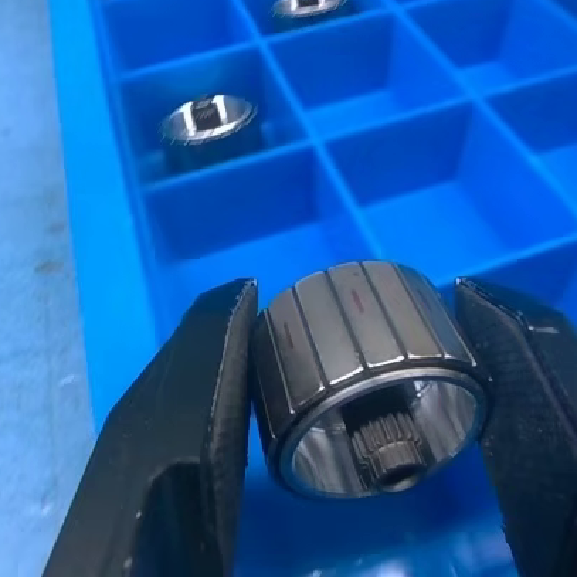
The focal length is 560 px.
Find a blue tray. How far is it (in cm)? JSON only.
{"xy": [87, 203], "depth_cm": 12.2}
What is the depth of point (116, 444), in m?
0.063
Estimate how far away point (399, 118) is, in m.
0.162
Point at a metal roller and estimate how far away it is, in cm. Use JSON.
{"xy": [369, 374], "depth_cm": 7.6}
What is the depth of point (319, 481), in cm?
8.6
